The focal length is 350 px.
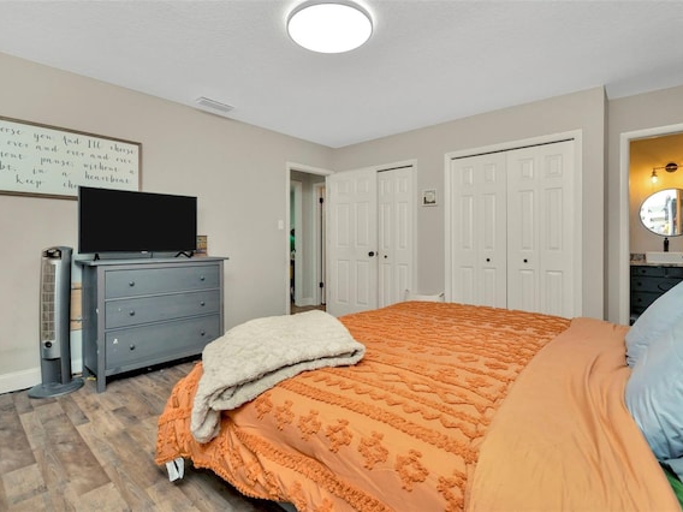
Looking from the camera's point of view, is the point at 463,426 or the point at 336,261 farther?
the point at 336,261

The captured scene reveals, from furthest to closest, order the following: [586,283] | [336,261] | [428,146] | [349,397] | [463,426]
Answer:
[336,261] → [428,146] → [586,283] → [349,397] → [463,426]

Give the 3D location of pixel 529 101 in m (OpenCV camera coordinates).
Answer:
(1.84, -1.51, 3.43)

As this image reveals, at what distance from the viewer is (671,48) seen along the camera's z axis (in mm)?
2504

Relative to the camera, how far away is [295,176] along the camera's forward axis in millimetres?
6165

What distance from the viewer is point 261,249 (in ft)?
13.7

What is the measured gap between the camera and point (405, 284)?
4.37 meters

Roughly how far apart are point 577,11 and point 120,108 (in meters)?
3.52

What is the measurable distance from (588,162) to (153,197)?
3.89 meters

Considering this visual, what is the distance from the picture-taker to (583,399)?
1.02 m

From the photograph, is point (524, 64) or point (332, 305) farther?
point (332, 305)

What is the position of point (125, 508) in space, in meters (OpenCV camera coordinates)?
(-0.86, 1.01, 1.40)

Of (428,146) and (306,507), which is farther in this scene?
(428,146)

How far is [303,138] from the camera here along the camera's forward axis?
4.66 meters

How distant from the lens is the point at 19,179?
8.56 feet

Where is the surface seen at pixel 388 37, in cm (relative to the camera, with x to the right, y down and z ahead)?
(32, -147, 235)

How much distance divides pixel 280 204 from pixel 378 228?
1.30 m

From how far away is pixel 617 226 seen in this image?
3.22 meters

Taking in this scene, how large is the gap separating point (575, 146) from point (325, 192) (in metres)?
3.45

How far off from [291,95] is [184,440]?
2.92 meters

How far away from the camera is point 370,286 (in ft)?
15.4

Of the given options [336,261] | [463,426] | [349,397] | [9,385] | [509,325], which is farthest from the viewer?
[336,261]

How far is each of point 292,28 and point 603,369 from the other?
235cm
